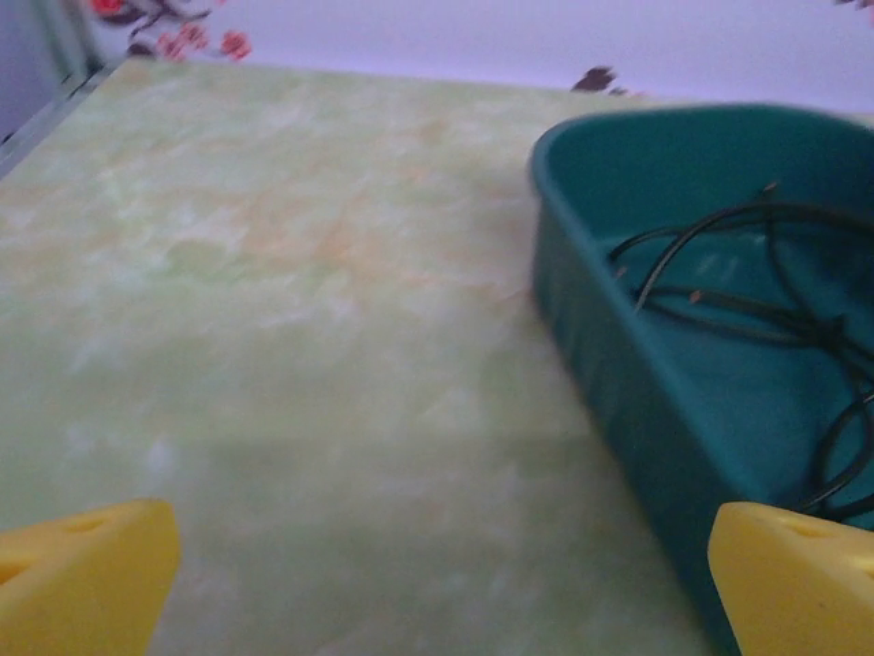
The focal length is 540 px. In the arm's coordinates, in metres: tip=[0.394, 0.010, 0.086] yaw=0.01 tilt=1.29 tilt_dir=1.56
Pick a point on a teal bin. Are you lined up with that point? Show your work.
Teal bin: pixel (611, 167)
Where the gripper would land if lowered straight down: (422, 621)
Gap right in the image ≈ 0.073 m
Gap up in the image ≈ 0.167 m
Image right, in the arm's axes = (cos(yaw), sin(yaw)) = (cos(0.01), sin(0.01)) = (1.000, 0.010)
Image up, in the arm's axes = (-sin(yaw), cos(yaw)) = (-0.010, 1.000)
Move = gap right * image right + gap up * image up = 0.073 * (1.000, 0.010) + 0.167 * (-0.010, 1.000) = (0.071, 0.168) m
Target = tip + move = (0.394, 0.010) + (0.071, 0.168) = (0.465, 0.178) m
Length of the move = sqrt(0.071^2 + 0.168^2) = 0.182 m
Lined up (within 0.02 m)? 0.182 >= 0.02, so no
